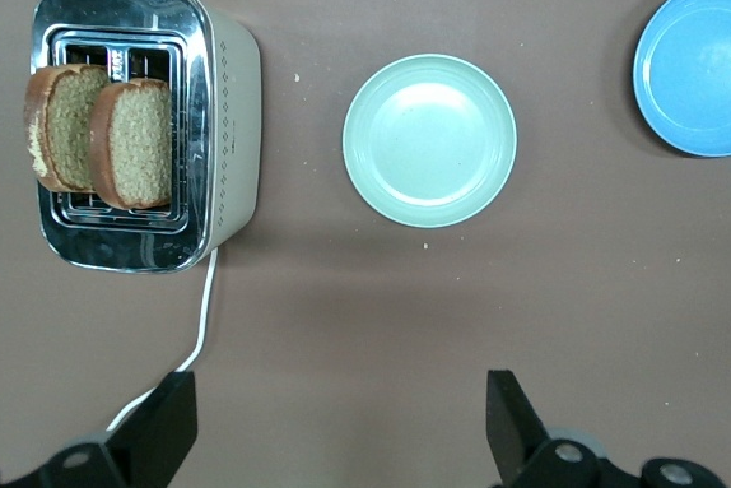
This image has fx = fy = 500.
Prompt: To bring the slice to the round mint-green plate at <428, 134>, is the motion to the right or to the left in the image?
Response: right

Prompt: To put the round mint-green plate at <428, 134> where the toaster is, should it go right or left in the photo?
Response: left

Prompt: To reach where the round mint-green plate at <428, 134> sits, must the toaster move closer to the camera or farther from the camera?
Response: farther

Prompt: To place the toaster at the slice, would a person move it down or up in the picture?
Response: down

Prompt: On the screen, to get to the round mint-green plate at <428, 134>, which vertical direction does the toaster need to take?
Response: down

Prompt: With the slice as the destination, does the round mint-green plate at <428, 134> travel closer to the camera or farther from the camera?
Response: closer

